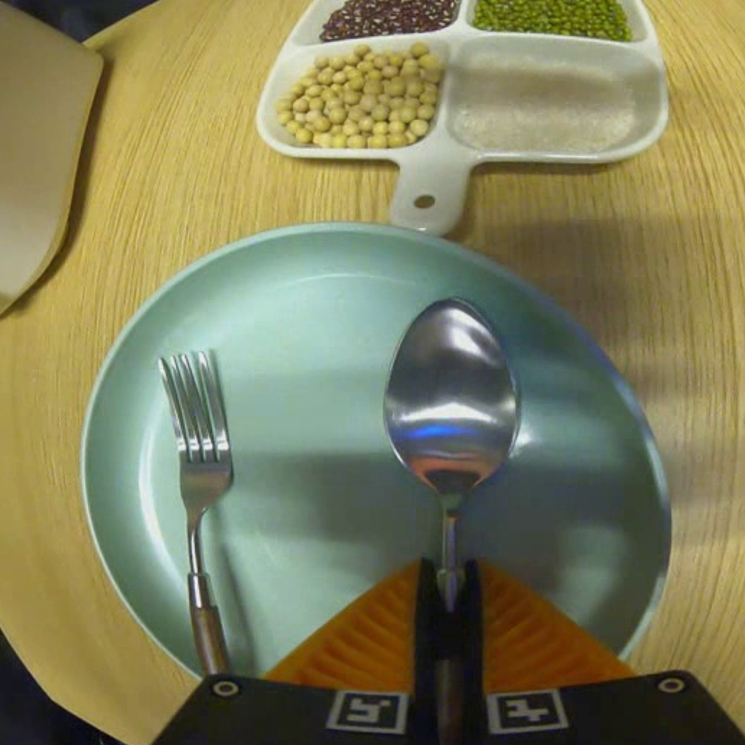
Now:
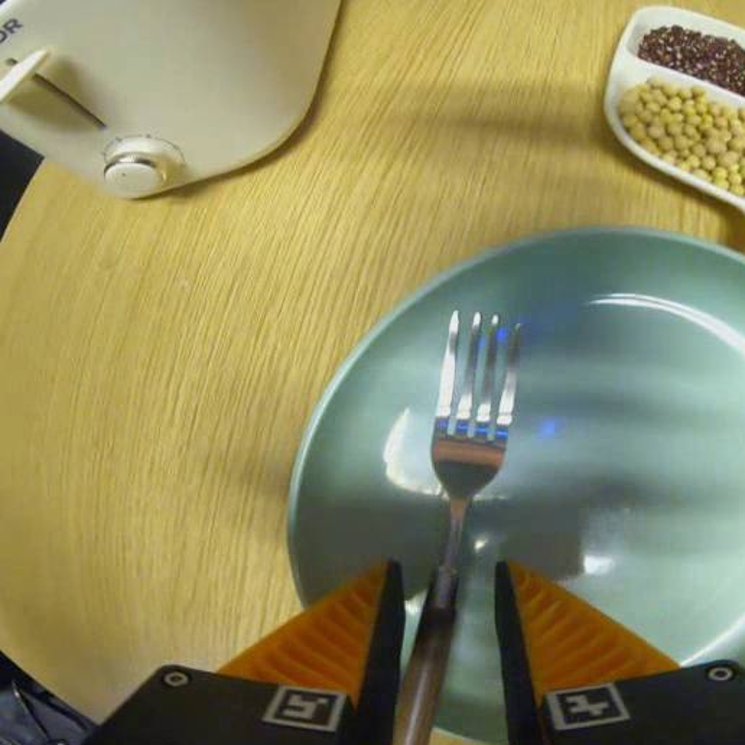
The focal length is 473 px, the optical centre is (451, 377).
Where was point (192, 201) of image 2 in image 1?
[26, 311]
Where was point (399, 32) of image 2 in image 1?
[136, 105]
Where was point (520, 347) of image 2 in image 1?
[212, 375]
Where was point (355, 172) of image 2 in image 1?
[108, 254]
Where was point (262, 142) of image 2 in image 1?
[40, 254]
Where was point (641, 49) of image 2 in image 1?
[324, 31]
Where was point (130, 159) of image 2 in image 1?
out of view
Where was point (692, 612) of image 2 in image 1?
hidden
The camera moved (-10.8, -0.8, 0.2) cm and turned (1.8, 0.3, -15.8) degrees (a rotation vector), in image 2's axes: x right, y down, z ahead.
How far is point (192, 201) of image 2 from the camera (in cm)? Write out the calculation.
Same point in image 1: (26, 311)
Lens distortion: too large to triangulate
Depth ≈ 19.5 cm
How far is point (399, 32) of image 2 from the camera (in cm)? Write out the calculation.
Same point in image 1: (136, 105)
Lens distortion: too large to triangulate
Depth ≈ 19.9 cm
